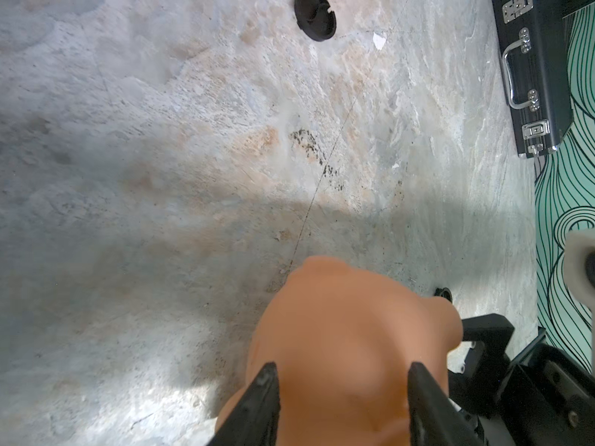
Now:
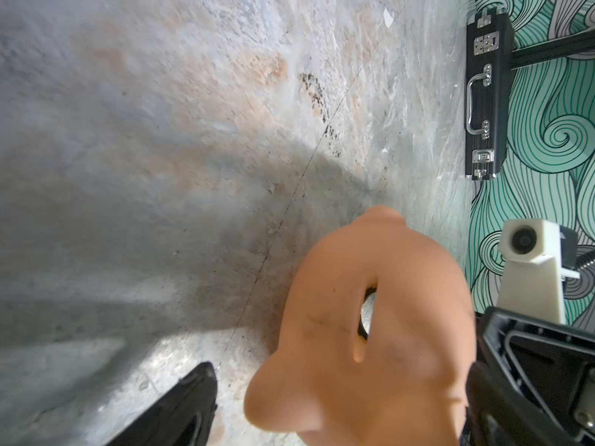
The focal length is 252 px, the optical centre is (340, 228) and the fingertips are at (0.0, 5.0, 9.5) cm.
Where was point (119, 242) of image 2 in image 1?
[165, 305]
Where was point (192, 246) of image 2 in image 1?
[217, 297]
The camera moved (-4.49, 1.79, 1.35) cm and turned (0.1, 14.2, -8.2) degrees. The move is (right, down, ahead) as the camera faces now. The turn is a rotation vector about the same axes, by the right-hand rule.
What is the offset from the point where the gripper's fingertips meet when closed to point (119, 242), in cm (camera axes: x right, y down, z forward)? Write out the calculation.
In image 1: (165, 305)
Lens distortion: small
Without the rotation = (165, 305) rotated by (-0.1, -14.2, 8.2) degrees = (37, 288)
Parallax in x = 37 − 119 = -82 px
Pixels from centre = 37 − 340 = -303 px
Depth = (focal length × move right − pixels from centre × move ahead) ÷ parallax = (252 × (-4.49) − (-303) × 1.35) ÷ (-82) = (-1131.48 − (-409.05)) ÷ (-82) = -722.43 ÷ (-82) = 8.8 cm
Right of the camera = (x − centre x) × depth ÷ focal length = (119 − 340) × 8.8 ÷ 252 = -7.7 cm
Down from the camera = (y − centre y) × depth ÷ focal length = (242 − 228) × 8.8 ÷ 252 = 0.5 cm
From the fingertips = (right, down, depth) − fingertips = (-7.7, 0.5, 8.8) − (0.0, 5.0, 9.5) = (-7.7, -4.5, -0.7) cm
Between the fingers? no
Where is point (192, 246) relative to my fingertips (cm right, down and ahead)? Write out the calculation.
In image 1: (217, 297)
Lens distortion: small
Without the rotation = (217, 297) rotated by (-0.1, -14.2, 8.2) degrees = (116, 284)
Parallax in x = 116 − 192 = -76 px
Pixels from centre = 116 − 340 = -224 px
Depth = (focal length × move right − pixels from centre × move ahead) ÷ parallax = (252 × (-4.49) − (-224) × 1.35) ÷ (-76) = (-1131.48 − (-302.4)) ÷ (-76) = -829.08 ÷ (-76) = 10.9 cm
Right of the camera = (x − centre x) × depth ÷ focal length = (192 − 340) × 10.9 ÷ 252 = -6.4 cm
Down from the camera = (y − centre y) × depth ÷ focal length = (246 − 228) × 10.9 ÷ 252 = 0.8 cm
From the fingertips = (right, down, depth) − fingertips = (-6.4, 0.8, 10.9) − (0.0, 5.0, 9.5) = (-6.4, -4.2, 1.4) cm
Between the fingers? no
